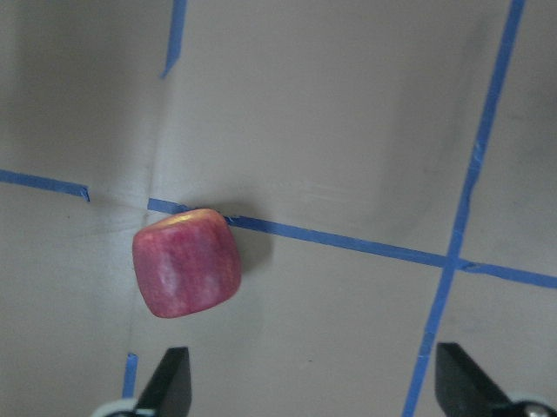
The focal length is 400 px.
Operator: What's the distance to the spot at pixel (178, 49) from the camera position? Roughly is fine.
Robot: 31cm
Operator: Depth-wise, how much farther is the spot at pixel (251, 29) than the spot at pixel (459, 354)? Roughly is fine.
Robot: 17cm
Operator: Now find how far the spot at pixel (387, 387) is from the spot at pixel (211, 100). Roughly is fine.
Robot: 28cm
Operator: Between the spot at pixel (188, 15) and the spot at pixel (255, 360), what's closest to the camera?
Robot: the spot at pixel (188, 15)
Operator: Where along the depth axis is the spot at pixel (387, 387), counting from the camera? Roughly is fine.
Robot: 35cm
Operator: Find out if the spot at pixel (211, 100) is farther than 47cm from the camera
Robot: no
